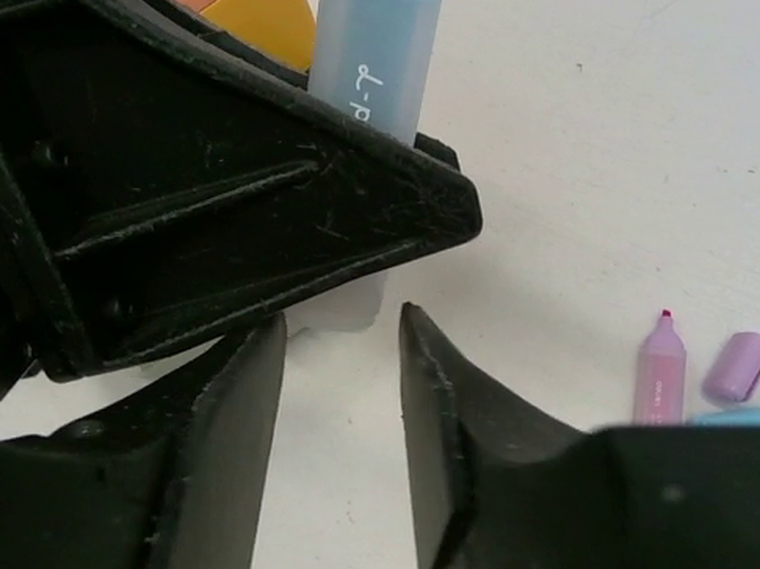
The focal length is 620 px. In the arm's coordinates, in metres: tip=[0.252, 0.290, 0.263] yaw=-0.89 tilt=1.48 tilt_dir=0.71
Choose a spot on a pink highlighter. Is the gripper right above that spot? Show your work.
Pink highlighter: at (665, 353)
Going straight down, the gripper lands at: (341, 320)
Gap right in the image ≈ 0.119 m
Gap up in the image ≈ 0.077 m (measured parallel to the ground, though from here the point appears below the landing spot)
Image right, in the arm's axes = (cos(yaw), sin(yaw)) = (cos(-0.89), sin(-0.89)) = (0.629, -0.777)
Image up, in the arm's axes = (-sin(yaw), cos(yaw)) = (0.777, 0.629)
Move = gap right × image right + gap up × image up = 0.119 × (0.629, -0.777) + 0.077 × (0.777, 0.629) = (0.135, -0.044) m
Target = tip + move = (0.252, 0.290) + (0.135, -0.044) = (0.387, 0.246) m
Distance to move = √(0.135² + (-0.044)²) = 0.142 m
Lined up (within 0.02 m)? 0.142 ≥ 0.02, so no
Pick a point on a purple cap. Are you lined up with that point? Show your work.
Purple cap: at (731, 383)
Going straight down, the gripper lands at: (341, 320)
Gap right in the image ≈ 0.146 m
Gap up in the image ≈ 0.055 m (measured parallel to the ground, though from here the point appears below the landing spot)
Image right, in the arm's axes = (cos(yaw), sin(yaw)) = (cos(-0.89), sin(-0.89)) = (0.629, -0.777)
Image up, in the arm's axes = (-sin(yaw), cos(yaw)) = (0.777, 0.629)
Move = gap right × image right + gap up × image up = 0.146 × (0.629, -0.777) + 0.055 × (0.777, 0.629) = (0.135, -0.079) m
Target = tip + move = (0.252, 0.290) + (0.135, -0.079) = (0.387, 0.211) m
Distance to move = √(0.135² + (-0.079)²) = 0.156 m
Lined up (within 0.02 m)? 0.156 ≥ 0.02, so no
